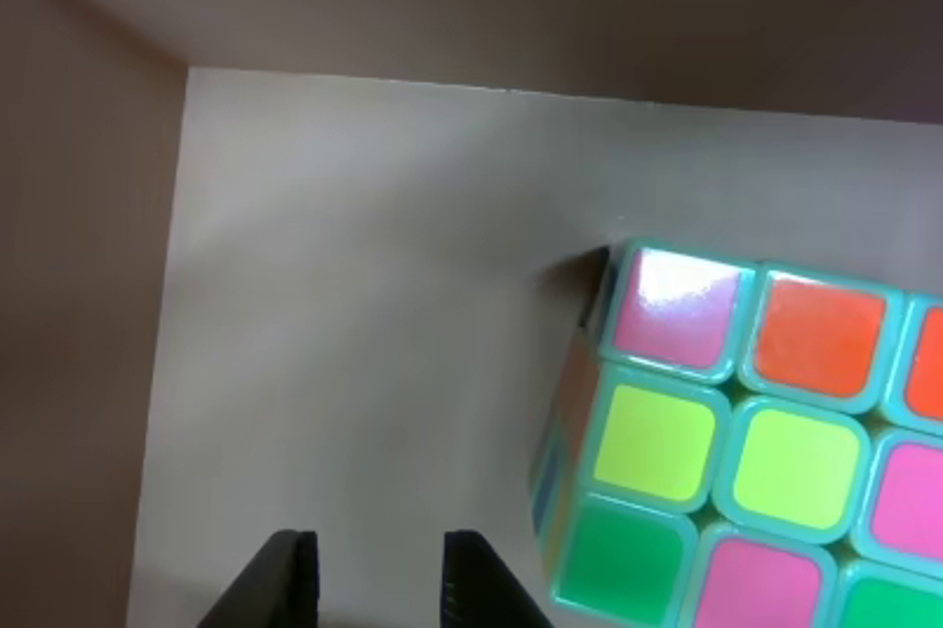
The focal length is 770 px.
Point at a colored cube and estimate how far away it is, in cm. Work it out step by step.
Pixel: (824, 332)
Edges: (806, 400), (835, 279)
Size in pixels = √((835 - 806)² + (400 - 279)²) = 124 px
Physical size ≈ 1.7 cm
Distance = focal length · physical size / size in pixels = 770 · 1.7 / 124 = 10.6 cm
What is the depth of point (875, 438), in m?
0.105
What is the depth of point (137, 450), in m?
0.183
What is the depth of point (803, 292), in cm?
10.5
